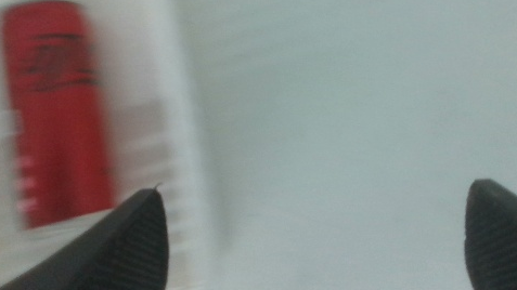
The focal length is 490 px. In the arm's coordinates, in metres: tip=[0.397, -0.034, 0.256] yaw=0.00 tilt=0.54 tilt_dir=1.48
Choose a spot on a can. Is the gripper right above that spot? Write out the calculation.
Can: pixel (55, 111)
Spot straight below the gripper: (294, 187)
Offset right in the image ~ -0.150 m
Offset up in the image ~ 0.056 m
Image right, in the arm's axes = (cos(yaw), sin(yaw)) = (cos(0.00), sin(0.00)) = (1.000, 0.000)
Image up, in the arm's axes = (-sin(yaw), cos(yaw)) = (0.000, 1.000)
Move = offset right * image right + offset up * image up = -0.150 * (1.000, 0.000) + 0.056 * (0.000, 1.000) = (-0.150, 0.056) m
New position = tip + move = (0.397, -0.034) + (-0.150, 0.056) = (0.247, 0.022) m
Distance to move = sqrt((-0.150)**2 + 0.056**2) = 0.160 m
Lined up (within 0.02 m)? 0.160 >= 0.02, so no
